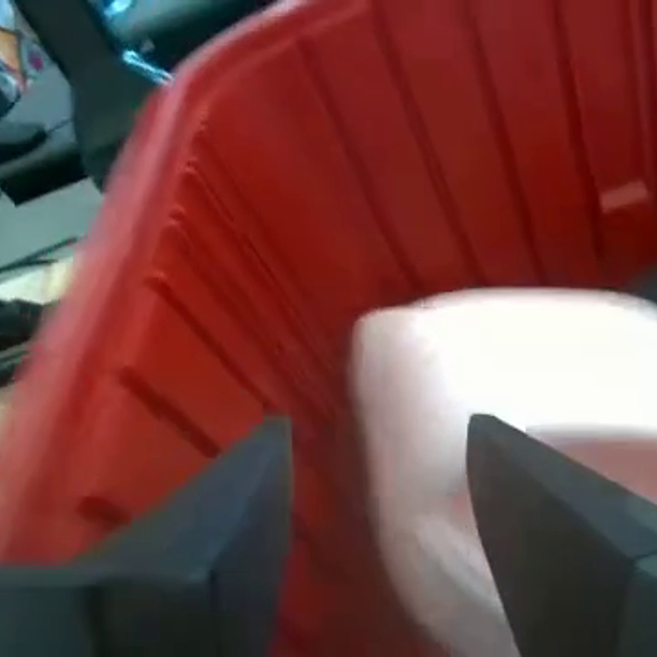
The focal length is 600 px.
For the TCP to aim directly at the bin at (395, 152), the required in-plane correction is 0.018 meters to the right and 0.038 meters up.
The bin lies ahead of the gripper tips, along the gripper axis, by 0.183 meters.
